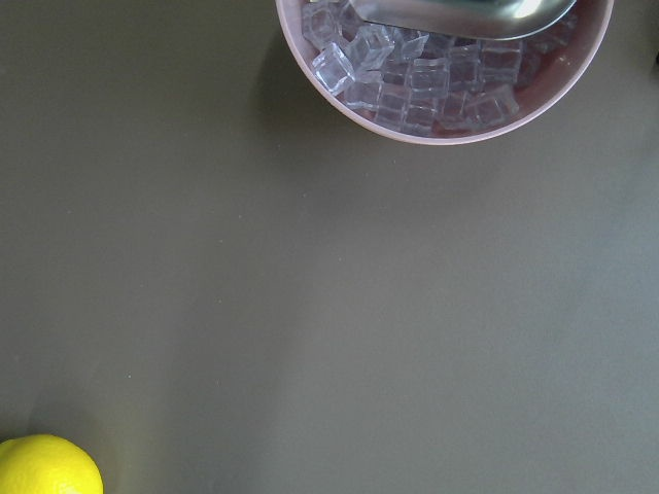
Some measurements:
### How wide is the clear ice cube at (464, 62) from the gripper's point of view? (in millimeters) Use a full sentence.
Measured across, the clear ice cube at (464, 62) comes to 19 millimetres.

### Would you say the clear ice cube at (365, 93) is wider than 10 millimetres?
Yes

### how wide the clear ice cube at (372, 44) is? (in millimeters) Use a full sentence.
The physical width of the clear ice cube at (372, 44) comes out to 32 millimetres.

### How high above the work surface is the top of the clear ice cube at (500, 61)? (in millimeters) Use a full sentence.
The top of the clear ice cube at (500, 61) is 68 millimetres above the work surface.

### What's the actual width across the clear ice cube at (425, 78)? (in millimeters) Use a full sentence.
The span of the clear ice cube at (425, 78) from edge to edge is 28 millimetres.

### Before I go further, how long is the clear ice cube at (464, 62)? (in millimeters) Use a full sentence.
At full length, the clear ice cube at (464, 62) measures close to 28 millimetres.

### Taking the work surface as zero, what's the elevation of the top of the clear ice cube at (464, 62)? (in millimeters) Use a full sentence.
Measured up from the work surface, the highest point of the clear ice cube at (464, 62) is at 60 millimetres.

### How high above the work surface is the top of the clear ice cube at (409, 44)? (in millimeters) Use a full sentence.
The top of the clear ice cube at (409, 44) is 66 millimetres above the work surface.

